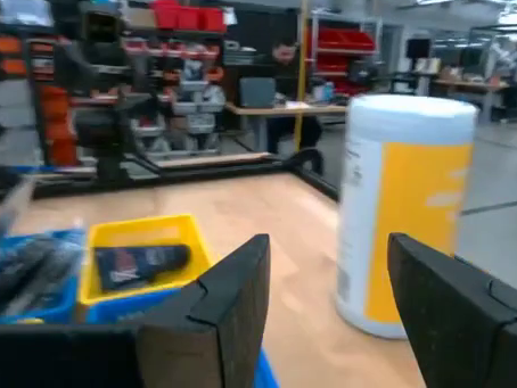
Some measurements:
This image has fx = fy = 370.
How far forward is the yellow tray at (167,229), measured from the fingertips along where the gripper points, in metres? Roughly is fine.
0.30 m ahead.
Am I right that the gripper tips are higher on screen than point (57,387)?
Yes.
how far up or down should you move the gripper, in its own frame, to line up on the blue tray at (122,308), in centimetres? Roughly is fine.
The up/down offset of the blue tray at (122,308) from the tool axis, in the end effector's frame, is 14 cm down.
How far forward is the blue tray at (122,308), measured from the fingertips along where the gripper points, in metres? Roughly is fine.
0.14 m ahead.
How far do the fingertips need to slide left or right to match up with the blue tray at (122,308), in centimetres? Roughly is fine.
Roughly 14 cm to the left.
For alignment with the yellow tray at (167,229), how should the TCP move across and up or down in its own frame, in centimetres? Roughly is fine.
Shift 16 cm to the left and 15 cm down.
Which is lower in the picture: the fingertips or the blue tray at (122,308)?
The blue tray at (122,308) is lower in the picture.
